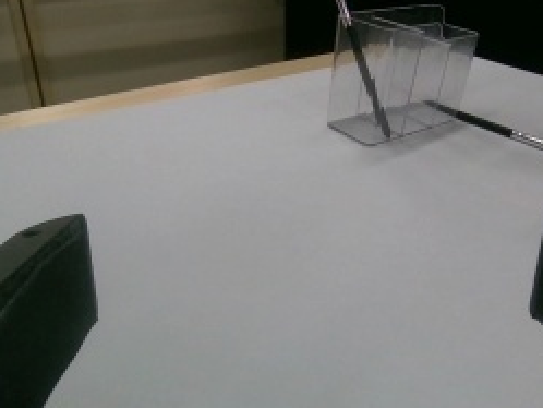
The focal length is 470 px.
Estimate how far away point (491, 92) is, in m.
0.548
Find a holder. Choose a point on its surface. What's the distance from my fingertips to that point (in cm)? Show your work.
Where the fingertips would meet: at (307, 233), depth ~ 11.4 cm
Holder: at (417, 51), depth ~ 38.6 cm
Ahead = object depth - fingertip depth = 38.6 - 11.4 = 27.2 cm
Right of the fingertips ~ 11.3 cm
Down from the fingertips ~ -13.0 cm
Straight-line distance = sqrt(ahead**2 + right**2 + down**2) = sqrt(27.2**2 + 11.3**2 + (-13.0)**2) = 32.2 cm
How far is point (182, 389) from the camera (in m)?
0.202
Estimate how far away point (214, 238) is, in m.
0.292
